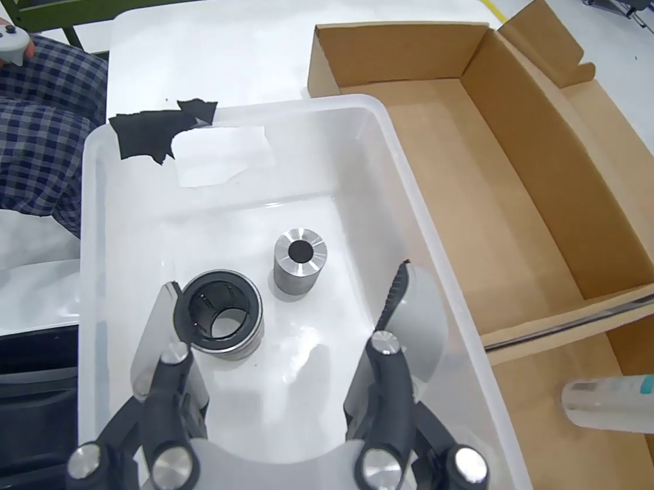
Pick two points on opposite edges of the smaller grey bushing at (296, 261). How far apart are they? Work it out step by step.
True span ≈ 3.6 cm
Endpoints: (273, 261), (325, 261)
Span in pixels = 325 − 273 = 52 px
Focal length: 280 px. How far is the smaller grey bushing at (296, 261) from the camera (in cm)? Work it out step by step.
Distance = focal length × true span ÷ span in pixels = 280 × 3.6 ÷ 52 = 19.4 cm
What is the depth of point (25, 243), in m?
0.84
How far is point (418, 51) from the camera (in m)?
0.30
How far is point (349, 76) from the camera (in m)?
0.31
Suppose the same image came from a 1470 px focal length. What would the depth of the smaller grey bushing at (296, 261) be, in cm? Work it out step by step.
Distance = focal length × true span ÷ span in pixels = 1470 × 3.6 ÷ 52 = 101.8 cm
